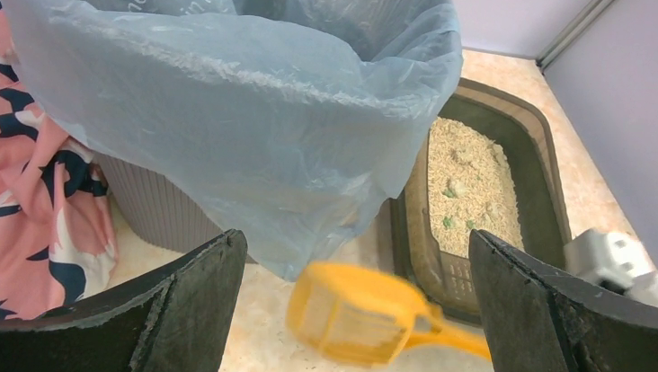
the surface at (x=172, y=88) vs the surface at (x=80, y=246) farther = the surface at (x=80, y=246)
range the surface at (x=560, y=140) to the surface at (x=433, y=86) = 27 in
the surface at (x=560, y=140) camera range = 30 in
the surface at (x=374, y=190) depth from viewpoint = 10 in
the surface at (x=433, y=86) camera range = 8 in
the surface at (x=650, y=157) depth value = 28 in
